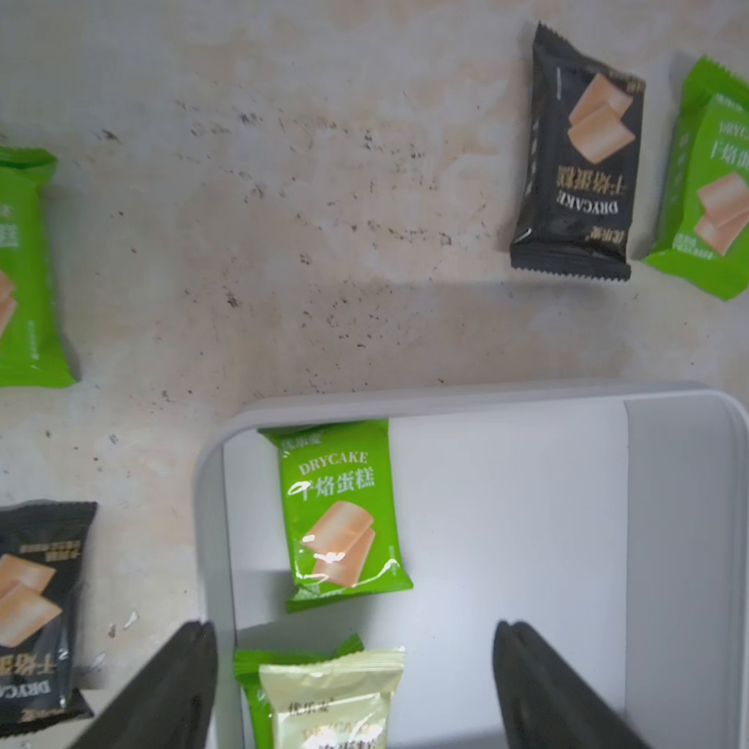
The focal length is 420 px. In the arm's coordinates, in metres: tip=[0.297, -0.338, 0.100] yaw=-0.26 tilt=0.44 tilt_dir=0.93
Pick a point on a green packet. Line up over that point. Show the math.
Green packet: at (340, 512)
Where the gripper would land: (309, 527)
Error right in the picture ~ 0.011 m
Error up in the picture ~ 0.004 m
Picture right, in the arm's axes = (cos(yaw), sin(yaw)) = (cos(-0.26), sin(-0.26)) = (0.966, -0.257)
Picture up, in the arm's axes = (-sin(yaw), cos(yaw)) = (0.257, 0.966)
Move = error right * picture right + error up * picture up = 0.011 * (0.966, -0.257) + 0.004 * (0.257, 0.966) = (0.012, 0.001) m
Target = tip + move = (0.297, -0.338) + (0.012, 0.001) = (0.309, -0.337) m
Distance to move = sqrt(0.012**2 + 0.001**2) = 0.012 m
Lined up before moving (within 0.02 m)? 0.012 < 0.02, so yes
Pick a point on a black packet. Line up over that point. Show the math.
Black packet: at (11, 609)
Where the gripper would land: (309, 527)
Error right in the picture ~ -0.109 m
Error up in the picture ~ -0.031 m
Picture right, in the arm's axes = (cos(yaw), sin(yaw)) = (cos(-0.26), sin(-0.26)) = (0.966, -0.257)
Picture up, in the arm's axes = (-sin(yaw), cos(yaw)) = (0.257, 0.966)
Move = error right * picture right + error up * picture up = -0.109 * (0.966, -0.257) + (-0.031) * (0.257, 0.966) = (-0.113, -0.002) m
Target = tip + move = (0.297, -0.338) + (-0.113, -0.002) = (0.184, -0.340) m
Distance to move = sqrt((-0.113)**2 + (-0.002)**2) = 0.113 m
Lined up before moving (within 0.02 m)? 0.113 >= 0.02, so no
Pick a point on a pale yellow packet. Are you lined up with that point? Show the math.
Pale yellow packet: at (329, 700)
Where the gripper would land: (309, 527)
Error right in the picture ~ 0.007 m
Error up in the picture ~ -0.056 m
Picture right, in the arm's axes = (cos(yaw), sin(yaw)) = (cos(-0.26), sin(-0.26)) = (0.966, -0.257)
Picture up, in the arm's axes = (-sin(yaw), cos(yaw)) = (0.257, 0.966)
Move = error right * picture right + error up * picture up = 0.007 * (0.966, -0.257) + (-0.056) * (0.257, 0.966) = (-0.008, -0.056) m
Target = tip + move = (0.297, -0.338) + (-0.008, -0.056) = (0.289, -0.394) m
Distance to move = sqrt((-0.008)**2 + (-0.056)**2) = 0.057 m
Lined up (within 0.02 m)? 0.057 >= 0.02, so no
